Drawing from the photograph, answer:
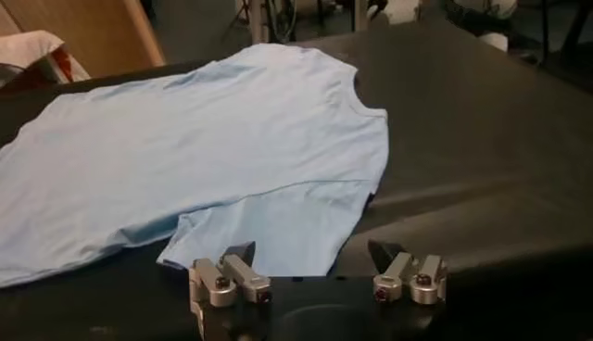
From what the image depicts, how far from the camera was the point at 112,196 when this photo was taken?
0.356 metres

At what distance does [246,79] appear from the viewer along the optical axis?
1.848ft

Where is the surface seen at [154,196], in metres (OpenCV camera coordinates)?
(-0.166, 0.024, 0.349)

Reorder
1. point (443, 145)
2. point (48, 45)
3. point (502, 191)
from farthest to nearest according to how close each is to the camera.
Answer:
point (48, 45) → point (443, 145) → point (502, 191)

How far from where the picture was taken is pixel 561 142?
344mm

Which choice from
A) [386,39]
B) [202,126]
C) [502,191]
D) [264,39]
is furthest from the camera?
[264,39]

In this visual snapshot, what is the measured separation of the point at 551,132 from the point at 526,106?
6.3 cm

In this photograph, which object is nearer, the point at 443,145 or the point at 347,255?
the point at 347,255

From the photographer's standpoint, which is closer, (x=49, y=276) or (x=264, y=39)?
(x=49, y=276)

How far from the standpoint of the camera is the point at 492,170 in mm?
326

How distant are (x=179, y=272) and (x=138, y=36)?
6.491 feet

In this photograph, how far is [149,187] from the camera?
0.362 meters

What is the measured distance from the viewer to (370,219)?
296mm

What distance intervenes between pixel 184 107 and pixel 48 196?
0.229m

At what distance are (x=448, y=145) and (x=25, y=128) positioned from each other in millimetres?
670

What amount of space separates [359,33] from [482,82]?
0.301 meters

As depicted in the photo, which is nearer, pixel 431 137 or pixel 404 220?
pixel 404 220

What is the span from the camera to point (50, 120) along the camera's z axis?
1.729 ft

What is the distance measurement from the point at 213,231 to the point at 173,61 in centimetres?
321.3

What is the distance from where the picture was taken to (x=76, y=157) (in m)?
0.429

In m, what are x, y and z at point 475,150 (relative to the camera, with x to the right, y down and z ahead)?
(0.206, -0.029, 0.352)

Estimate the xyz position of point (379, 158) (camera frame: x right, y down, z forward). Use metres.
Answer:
(0.095, -0.020, 0.356)

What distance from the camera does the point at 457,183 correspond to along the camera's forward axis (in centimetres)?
31.8
